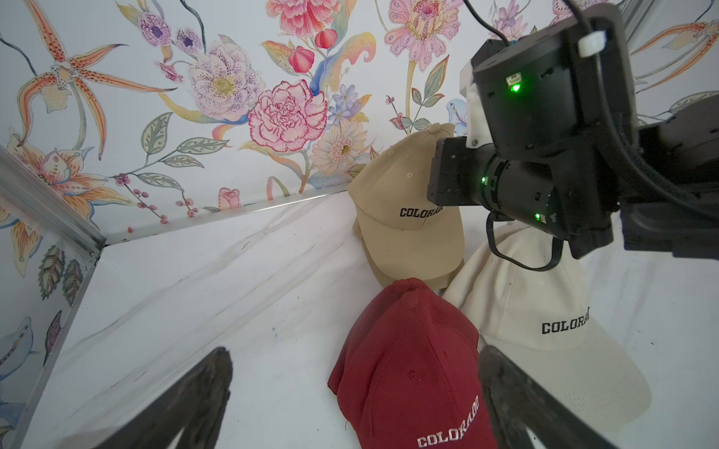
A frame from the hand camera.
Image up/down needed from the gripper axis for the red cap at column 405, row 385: down
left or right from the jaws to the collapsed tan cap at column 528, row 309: right
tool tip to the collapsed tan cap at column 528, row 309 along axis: 17cm
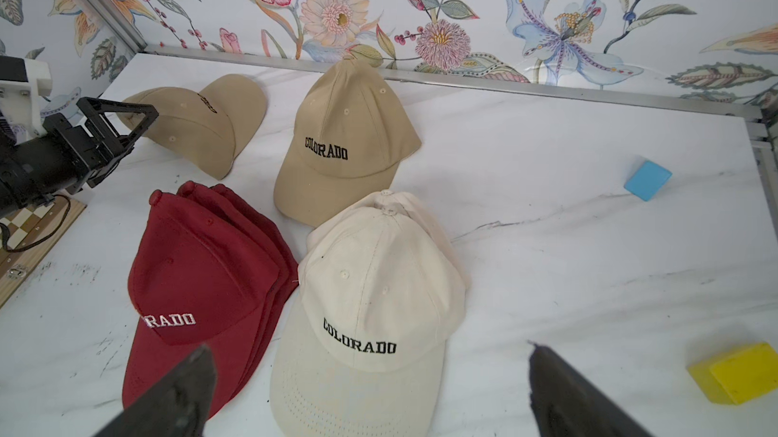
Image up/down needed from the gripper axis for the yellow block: down
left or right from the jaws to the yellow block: right
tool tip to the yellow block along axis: 12cm
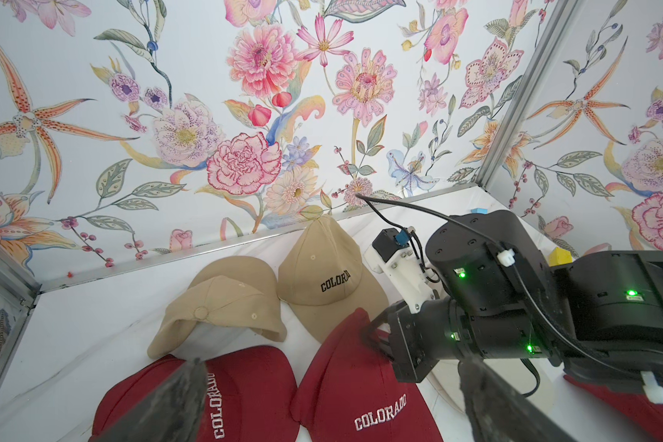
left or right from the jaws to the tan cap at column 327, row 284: left
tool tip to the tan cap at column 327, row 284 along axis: 31cm
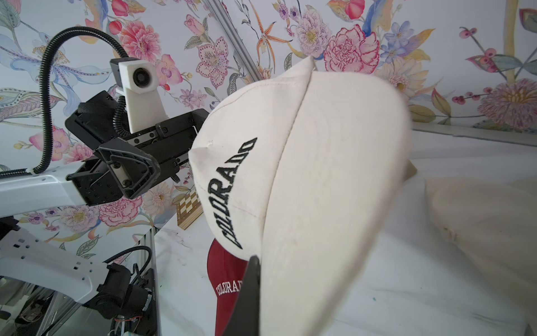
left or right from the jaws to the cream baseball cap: right
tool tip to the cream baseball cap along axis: 2cm
